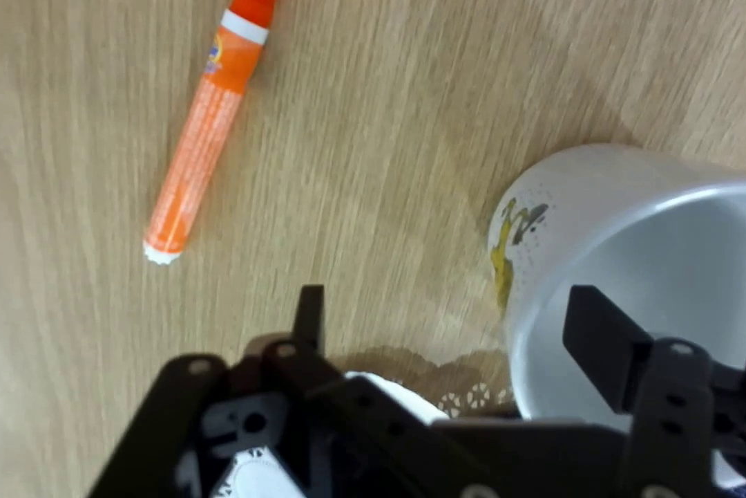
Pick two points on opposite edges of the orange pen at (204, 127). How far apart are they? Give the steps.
Real size ~ 1.4 cm
Edges: (186, 121), (225, 135)
Size in the image = sqrt((225 - 186)**2 + (135 - 121)**2) = 41 px
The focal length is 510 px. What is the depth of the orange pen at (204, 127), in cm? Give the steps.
Distance from the camera = focal length * real size / size in the image = 510 * 1.4 / 41 = 17.4 cm
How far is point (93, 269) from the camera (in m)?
0.224
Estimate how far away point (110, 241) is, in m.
0.218
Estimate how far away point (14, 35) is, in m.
0.188
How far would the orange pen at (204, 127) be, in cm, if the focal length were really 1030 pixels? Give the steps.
Distance from the camera = focal length * real size / size in the image = 1030 * 1.4 / 41 = 35.2 cm
